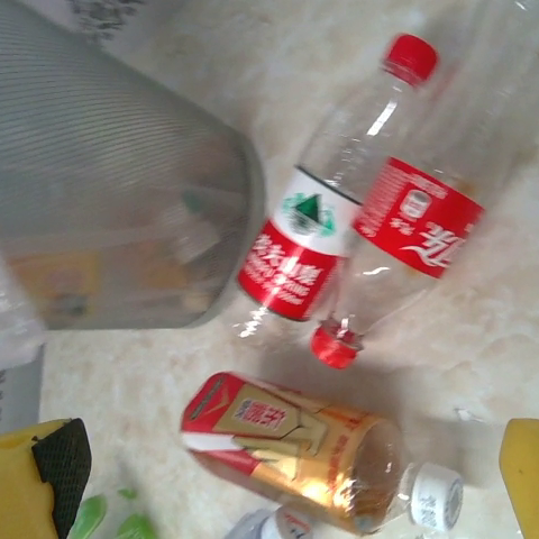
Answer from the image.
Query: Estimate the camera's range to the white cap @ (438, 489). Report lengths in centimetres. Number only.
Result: 22
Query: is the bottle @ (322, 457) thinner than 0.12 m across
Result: Yes.
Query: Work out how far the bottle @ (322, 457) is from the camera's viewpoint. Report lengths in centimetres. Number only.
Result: 24
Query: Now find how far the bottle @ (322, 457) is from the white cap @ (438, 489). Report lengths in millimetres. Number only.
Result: 60
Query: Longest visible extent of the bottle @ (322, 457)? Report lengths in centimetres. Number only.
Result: 18
